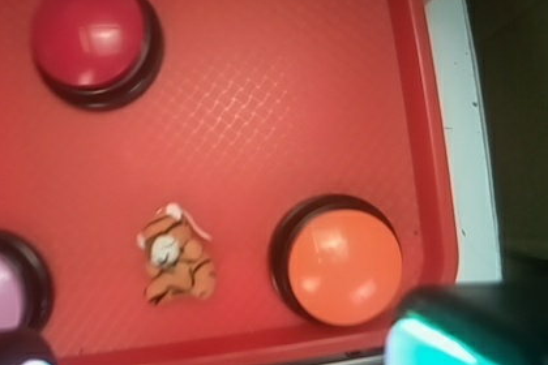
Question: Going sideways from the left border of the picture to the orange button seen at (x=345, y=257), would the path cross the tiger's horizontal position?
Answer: yes

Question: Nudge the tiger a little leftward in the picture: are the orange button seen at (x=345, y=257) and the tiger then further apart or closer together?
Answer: further apart

